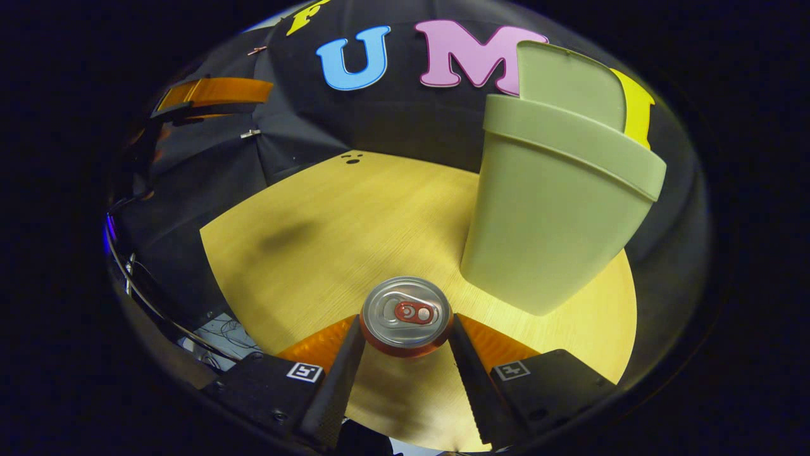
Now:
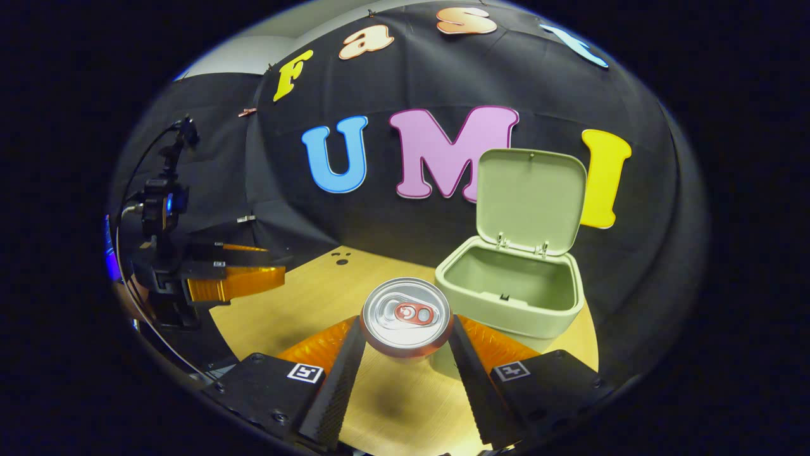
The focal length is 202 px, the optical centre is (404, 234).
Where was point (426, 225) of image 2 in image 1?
[451, 118]
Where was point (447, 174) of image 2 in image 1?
[477, 67]
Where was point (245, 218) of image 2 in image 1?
[249, 133]
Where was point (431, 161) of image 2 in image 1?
[461, 56]
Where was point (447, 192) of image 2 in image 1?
[478, 82]
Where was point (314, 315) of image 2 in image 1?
[318, 212]
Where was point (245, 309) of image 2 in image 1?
[241, 220]
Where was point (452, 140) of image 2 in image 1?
[482, 43]
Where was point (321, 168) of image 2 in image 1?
[336, 71]
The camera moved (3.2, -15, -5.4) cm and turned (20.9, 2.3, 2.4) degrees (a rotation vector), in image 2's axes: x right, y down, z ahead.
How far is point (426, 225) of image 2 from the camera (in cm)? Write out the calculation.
Match in image 1: (451, 118)
Lens distortion: too large to triangulate
Depth ≈ 64.1 cm
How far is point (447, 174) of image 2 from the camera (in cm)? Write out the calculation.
Match in image 1: (477, 67)
Lens distortion: too large to triangulate
Depth ≈ 51.6 cm
